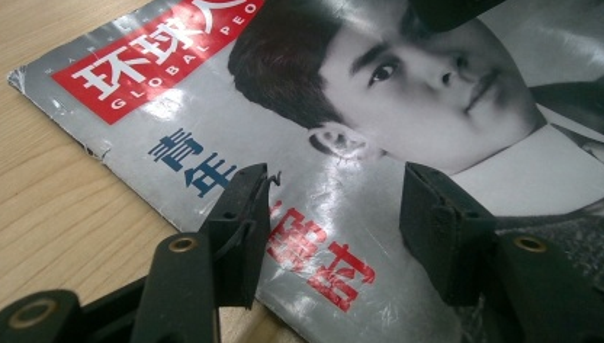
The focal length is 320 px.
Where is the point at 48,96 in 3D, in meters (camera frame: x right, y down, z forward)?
(-0.112, -0.033, 0.138)

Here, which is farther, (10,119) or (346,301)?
(10,119)

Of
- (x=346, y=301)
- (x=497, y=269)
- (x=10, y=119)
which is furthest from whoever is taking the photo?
(x=10, y=119)

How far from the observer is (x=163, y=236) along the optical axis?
0.361ft

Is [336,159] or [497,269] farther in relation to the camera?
[336,159]

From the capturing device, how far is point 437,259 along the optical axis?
0.243 ft

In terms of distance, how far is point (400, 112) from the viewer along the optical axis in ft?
0.430

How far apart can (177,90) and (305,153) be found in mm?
67

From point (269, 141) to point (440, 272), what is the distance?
0.255 feet

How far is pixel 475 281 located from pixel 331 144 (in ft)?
0.230

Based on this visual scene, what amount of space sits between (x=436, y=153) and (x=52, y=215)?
14.6 cm

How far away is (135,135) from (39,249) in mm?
51

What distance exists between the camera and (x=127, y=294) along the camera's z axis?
0.062 meters

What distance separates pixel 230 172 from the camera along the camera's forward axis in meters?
0.117

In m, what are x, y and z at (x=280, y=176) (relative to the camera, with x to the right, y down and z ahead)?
(-0.008, 0.002, 0.116)

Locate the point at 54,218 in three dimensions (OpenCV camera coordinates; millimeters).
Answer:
(-91, 17, 115)

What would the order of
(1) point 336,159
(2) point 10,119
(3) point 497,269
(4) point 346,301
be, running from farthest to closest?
(2) point 10,119 → (1) point 336,159 → (4) point 346,301 → (3) point 497,269

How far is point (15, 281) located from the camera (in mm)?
103

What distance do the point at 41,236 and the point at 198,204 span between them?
5.8cm

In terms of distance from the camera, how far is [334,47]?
154 millimetres

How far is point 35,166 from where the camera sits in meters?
0.128

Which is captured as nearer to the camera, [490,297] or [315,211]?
[490,297]

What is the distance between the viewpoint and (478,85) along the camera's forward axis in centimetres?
13.8
